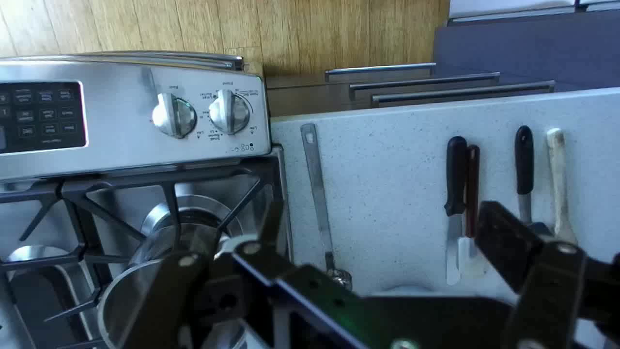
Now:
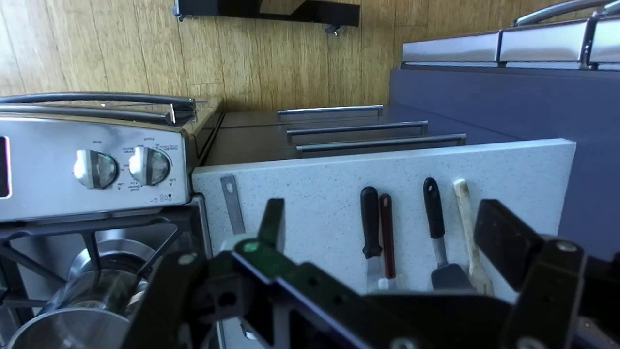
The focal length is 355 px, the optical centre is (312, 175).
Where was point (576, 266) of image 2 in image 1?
on the gripper
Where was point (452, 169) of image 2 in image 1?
[546, 118]
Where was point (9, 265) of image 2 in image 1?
[86, 219]
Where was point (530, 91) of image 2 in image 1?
out of view
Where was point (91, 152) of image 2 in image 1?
[172, 96]
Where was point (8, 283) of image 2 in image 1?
[86, 238]
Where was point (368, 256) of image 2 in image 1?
[450, 213]
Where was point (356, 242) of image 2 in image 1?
[438, 198]
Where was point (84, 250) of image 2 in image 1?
[161, 204]
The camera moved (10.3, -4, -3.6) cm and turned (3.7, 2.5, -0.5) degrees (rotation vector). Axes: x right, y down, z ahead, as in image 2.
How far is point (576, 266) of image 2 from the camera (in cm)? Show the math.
In image 1: it moves with the camera, so can't triangulate
Estimated depth: about 10.5 cm
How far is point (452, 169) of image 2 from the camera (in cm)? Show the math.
In image 1: (546, 118)
Lens distortion: small
Corrected for the turn = (546, 118) rotated by (-3.7, -2.5, 0.5) degrees = (523, 144)
Disparity in x = 523 - 452 = 71 px
Pixels from centre = 523 - 312 = 211 px
Depth = (focal length * move right - pixels from centre * move ahead) / disparity = (355 * 10.3 - 211 * (-3.6)) / 71 = (3656.5 - (-759.6)) / 71 = 4416.1 / 71 = 62.2 cm
